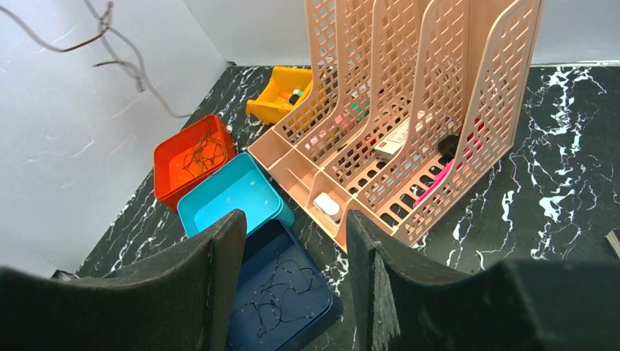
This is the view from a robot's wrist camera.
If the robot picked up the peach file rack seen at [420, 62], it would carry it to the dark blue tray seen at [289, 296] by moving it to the left in the frame.
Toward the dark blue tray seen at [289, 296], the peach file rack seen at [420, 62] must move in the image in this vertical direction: down.
